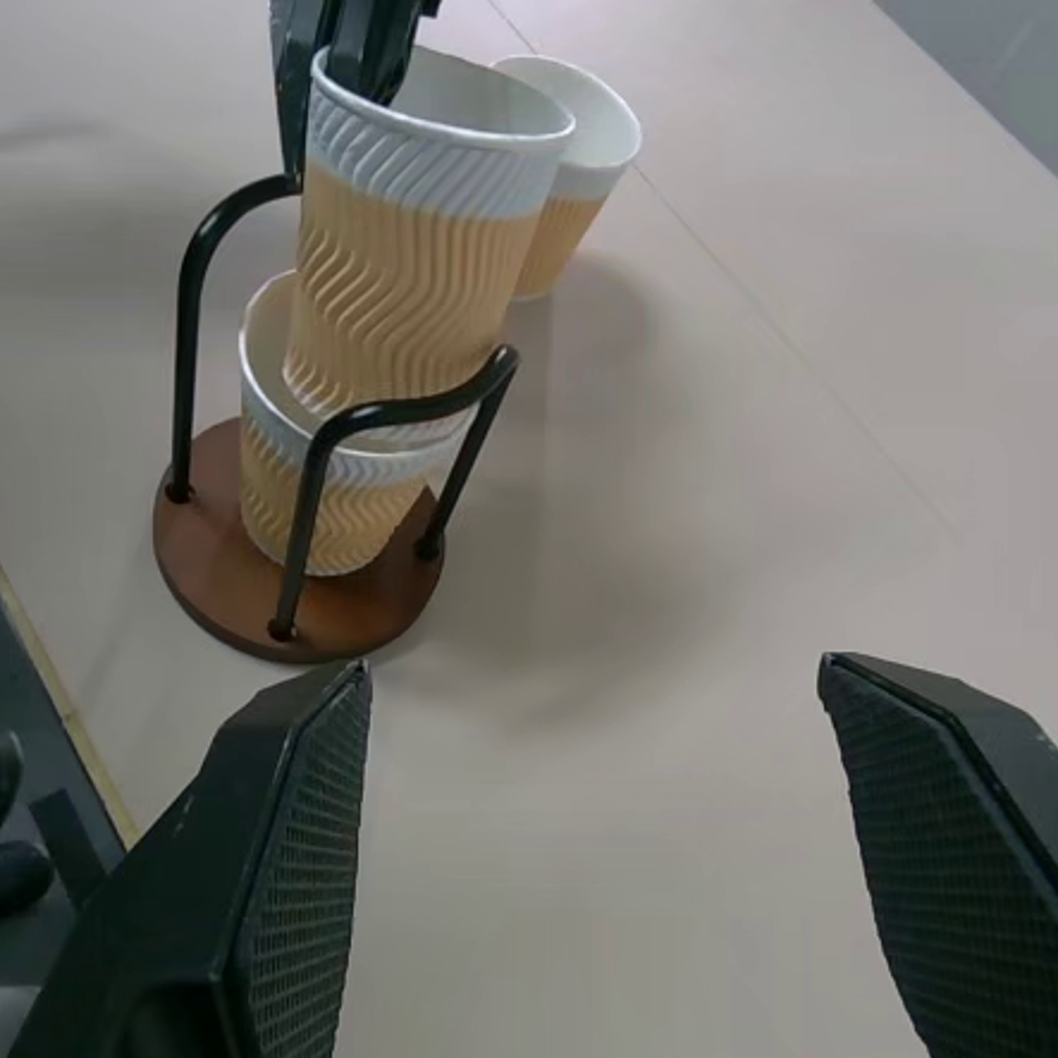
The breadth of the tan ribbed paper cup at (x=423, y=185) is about 6 cm.
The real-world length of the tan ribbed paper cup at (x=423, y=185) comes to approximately 9 cm.
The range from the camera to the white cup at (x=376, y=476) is 28 cm.
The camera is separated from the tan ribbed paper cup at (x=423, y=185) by 21 cm.
